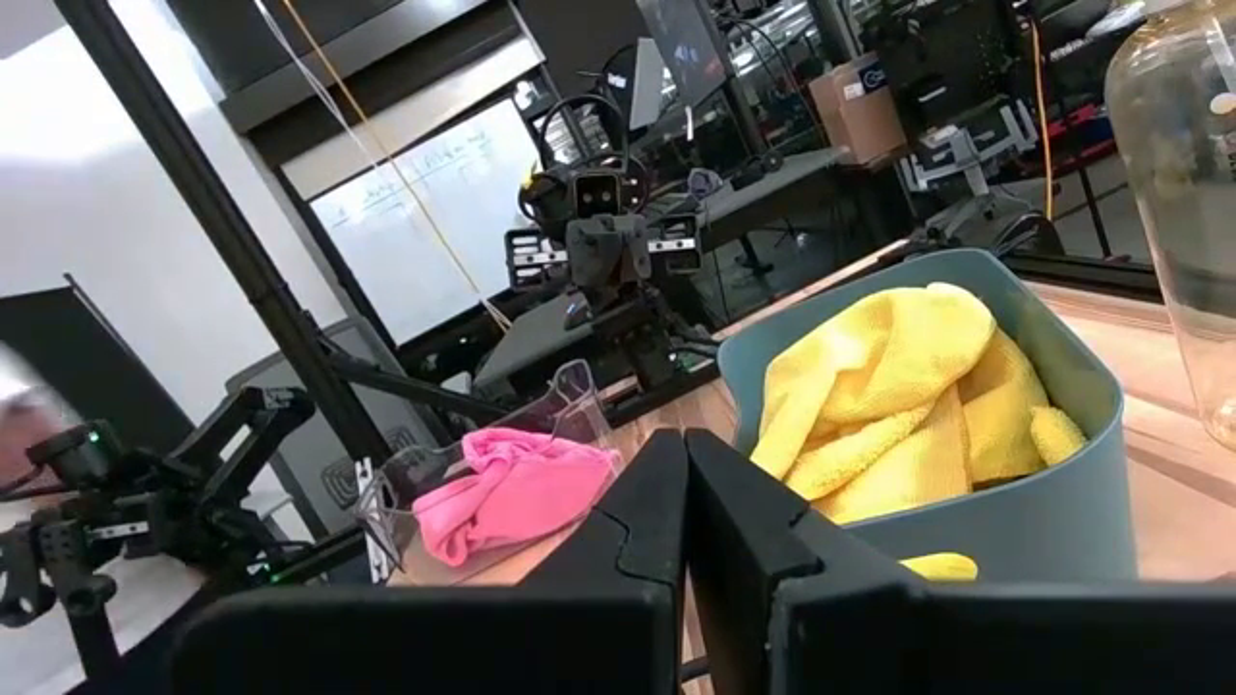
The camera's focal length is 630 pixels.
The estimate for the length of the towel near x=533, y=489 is 18.8 cm.
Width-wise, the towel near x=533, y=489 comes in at 11.9 cm.
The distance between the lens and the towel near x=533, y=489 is 58.4 cm.
